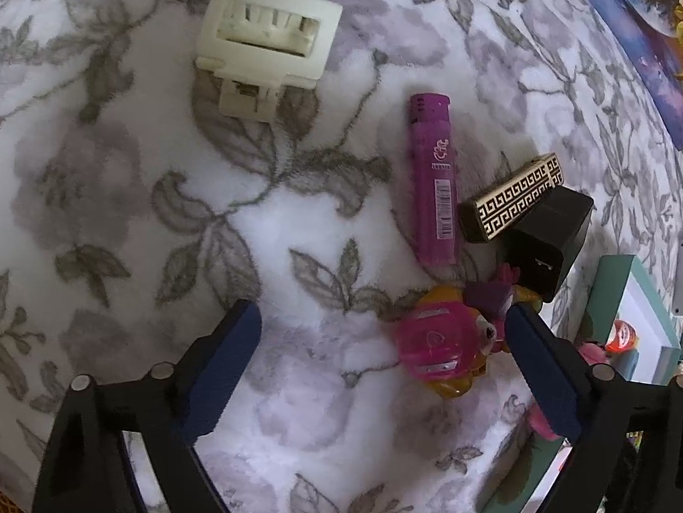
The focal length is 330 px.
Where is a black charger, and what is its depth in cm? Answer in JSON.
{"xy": [551, 245], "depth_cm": 13.4}
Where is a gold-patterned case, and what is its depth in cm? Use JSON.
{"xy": [509, 203], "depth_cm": 15.6}
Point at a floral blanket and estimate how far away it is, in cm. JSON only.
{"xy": [109, 180], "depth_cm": 9.4}
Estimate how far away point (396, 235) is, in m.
0.145
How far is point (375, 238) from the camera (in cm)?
14.0
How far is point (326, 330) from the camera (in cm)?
12.7
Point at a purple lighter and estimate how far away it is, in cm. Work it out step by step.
Position in the image: (431, 175)
Edge pixels: (429, 93), (437, 267)
Size in the image = √((437 − 429)² + (267 − 93)²) = 174 px
True size ≈ 8.1 cm
Distance = focal length × true size ÷ size in the image = 330 × 8.1 ÷ 174 = 15.4 cm
